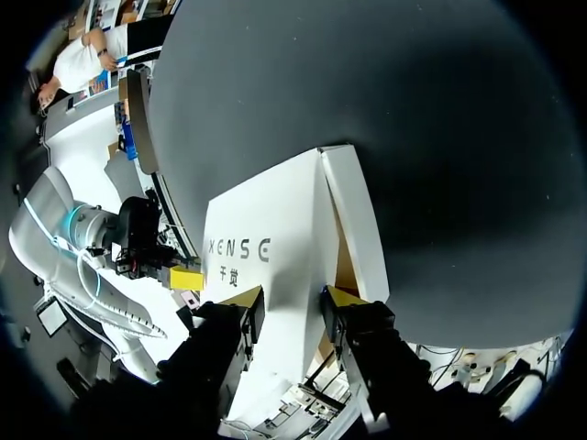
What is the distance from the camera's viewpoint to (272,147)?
7.12 inches

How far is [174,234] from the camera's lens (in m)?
1.172

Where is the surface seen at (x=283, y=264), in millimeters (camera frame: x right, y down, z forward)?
(-7, 27, 115)

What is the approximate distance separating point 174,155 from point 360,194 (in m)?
0.487

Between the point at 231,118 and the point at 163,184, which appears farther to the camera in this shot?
the point at 163,184

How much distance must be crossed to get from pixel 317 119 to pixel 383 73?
0.064m

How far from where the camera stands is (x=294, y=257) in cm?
11.1

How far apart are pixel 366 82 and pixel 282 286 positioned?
14.3 cm

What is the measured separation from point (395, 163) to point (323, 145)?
0.059 meters

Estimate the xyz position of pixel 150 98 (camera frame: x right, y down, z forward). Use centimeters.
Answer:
(-54.2, -45.6, 45.8)

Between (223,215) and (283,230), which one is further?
(223,215)

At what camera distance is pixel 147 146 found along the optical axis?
4.147 ft

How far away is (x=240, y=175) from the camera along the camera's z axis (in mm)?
239

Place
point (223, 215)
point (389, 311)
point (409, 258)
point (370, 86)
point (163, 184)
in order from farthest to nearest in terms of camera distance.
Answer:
point (163, 184), point (223, 215), point (409, 258), point (370, 86), point (389, 311)

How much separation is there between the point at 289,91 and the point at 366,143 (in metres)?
0.081

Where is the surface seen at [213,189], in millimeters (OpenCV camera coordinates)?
(-145, -55, 316)

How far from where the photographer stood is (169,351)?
7.560ft

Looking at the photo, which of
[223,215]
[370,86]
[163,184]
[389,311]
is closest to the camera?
[389,311]

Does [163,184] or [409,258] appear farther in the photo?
[163,184]

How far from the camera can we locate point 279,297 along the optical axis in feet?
0.373

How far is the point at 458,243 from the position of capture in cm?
9.9

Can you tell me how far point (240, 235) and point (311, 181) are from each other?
0.080 meters

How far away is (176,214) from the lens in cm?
117.5
